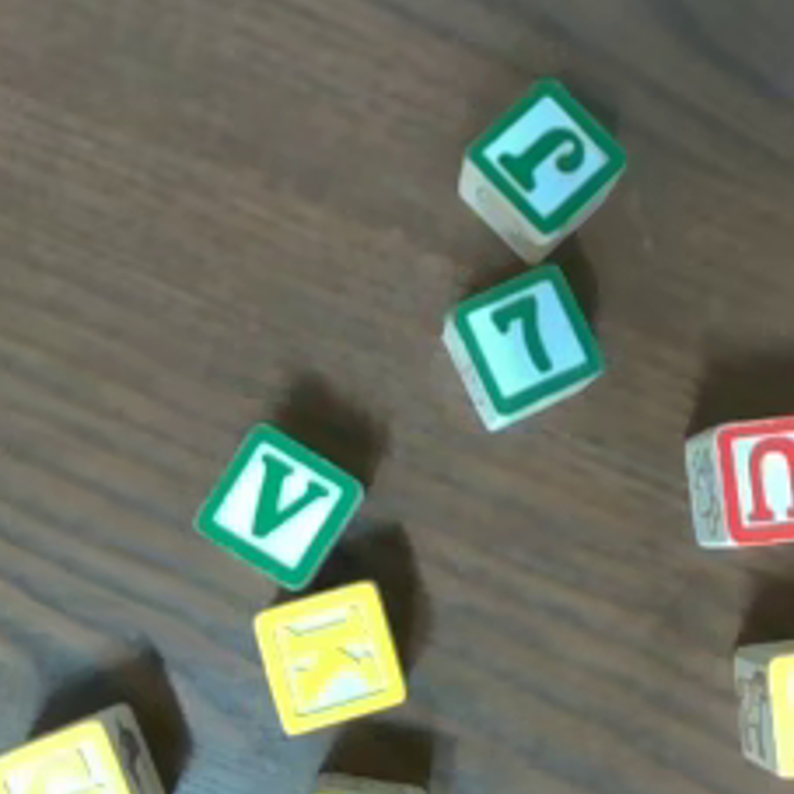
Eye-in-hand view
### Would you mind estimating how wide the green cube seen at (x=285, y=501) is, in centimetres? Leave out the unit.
3.0

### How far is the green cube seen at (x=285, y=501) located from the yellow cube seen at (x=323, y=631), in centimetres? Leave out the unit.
3.2

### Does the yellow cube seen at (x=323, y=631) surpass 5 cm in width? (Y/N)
N.

